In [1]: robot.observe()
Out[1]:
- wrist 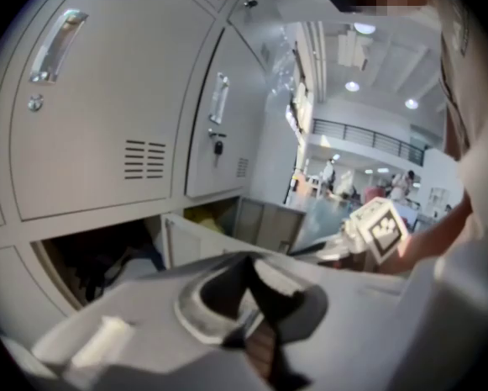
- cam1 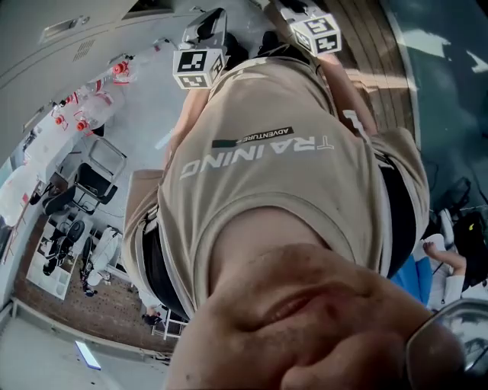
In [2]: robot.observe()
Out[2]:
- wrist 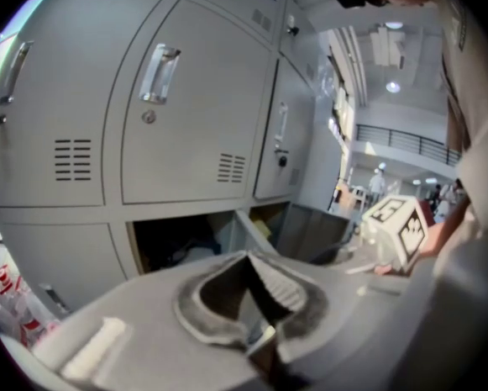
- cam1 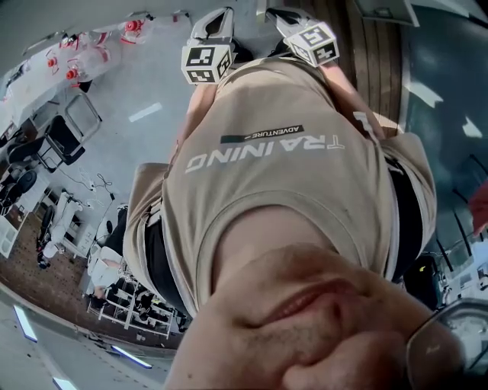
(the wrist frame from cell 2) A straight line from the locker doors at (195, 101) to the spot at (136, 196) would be 21.5 cm long.
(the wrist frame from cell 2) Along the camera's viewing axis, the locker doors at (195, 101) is 20.4 cm out.
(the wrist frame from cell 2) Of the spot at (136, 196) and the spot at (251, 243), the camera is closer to the spot at (136, 196).
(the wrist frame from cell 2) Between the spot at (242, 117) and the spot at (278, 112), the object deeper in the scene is the spot at (278, 112).
